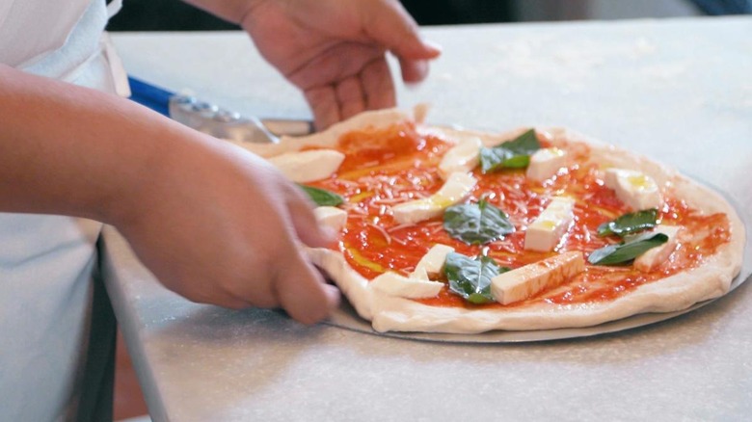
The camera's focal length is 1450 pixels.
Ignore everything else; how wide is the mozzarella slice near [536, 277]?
16 mm
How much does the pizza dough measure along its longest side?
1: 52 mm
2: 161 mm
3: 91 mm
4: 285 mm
4
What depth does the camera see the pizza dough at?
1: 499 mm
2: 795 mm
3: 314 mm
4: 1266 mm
2
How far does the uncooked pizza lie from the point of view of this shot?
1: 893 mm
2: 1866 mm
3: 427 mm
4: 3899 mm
1
